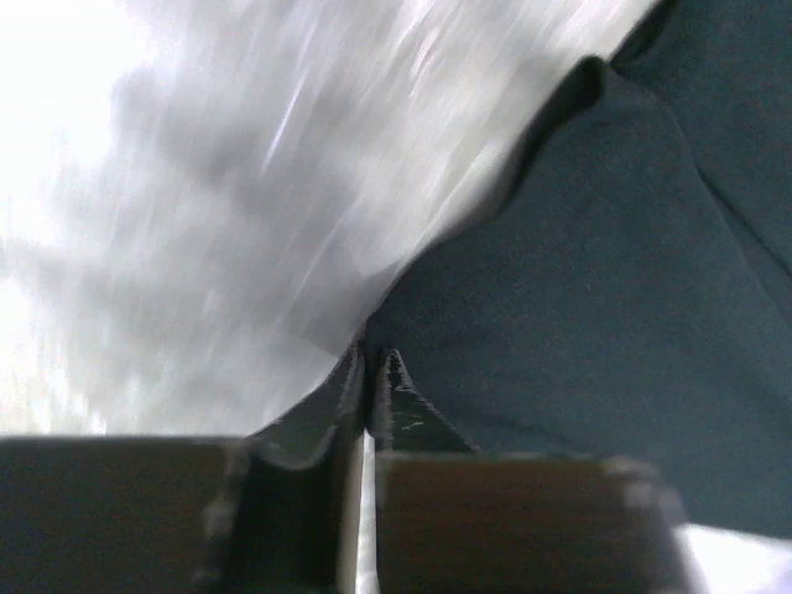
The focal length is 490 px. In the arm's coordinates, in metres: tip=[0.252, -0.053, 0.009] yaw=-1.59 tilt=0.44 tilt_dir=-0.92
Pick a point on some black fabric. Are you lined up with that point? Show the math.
Black fabric: at (609, 318)
Spot straight below the gripper: (371, 349)
Error right in the image ≈ 0.082 m
Error up in the image ≈ 0.000 m
Image right, in the arm's axes = (cos(yaw), sin(yaw)) = (cos(-1.59), sin(-1.59)) = (-0.019, -1.000)
Image up, in the arm's axes = (-sin(yaw), cos(yaw)) = (1.000, -0.019)
Move = error right · image right + error up · image up = 0.082 · (-0.019, -1.000) + 0.000 · (1.000, -0.019) = (-0.002, -0.082) m
New position = tip + move = (0.252, -0.053) + (-0.002, -0.082) = (0.250, -0.135) m
Length of the move = √((-0.002)² + (-0.082)²) = 0.082 m
Lined up (within 0.02 m)? 0.082 ≥ 0.02, so no
